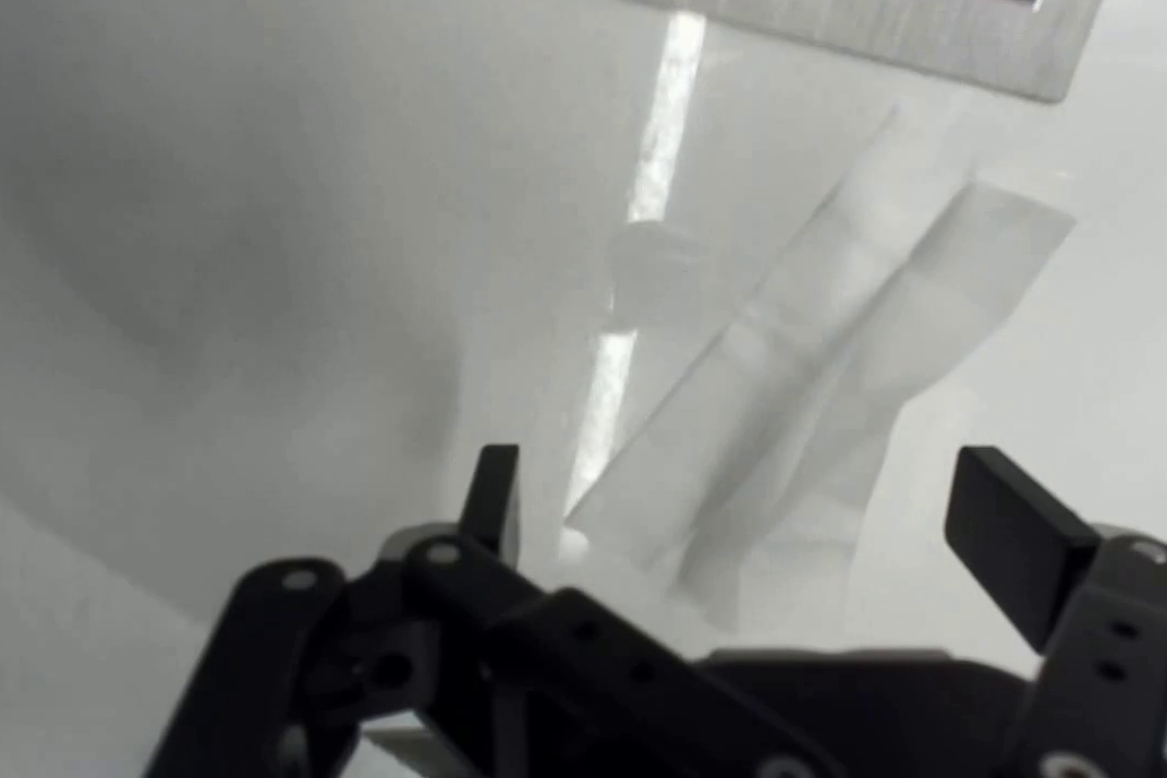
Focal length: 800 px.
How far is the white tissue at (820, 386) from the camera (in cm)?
19.7
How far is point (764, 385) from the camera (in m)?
0.195
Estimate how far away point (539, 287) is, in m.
0.171
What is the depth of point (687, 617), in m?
0.218
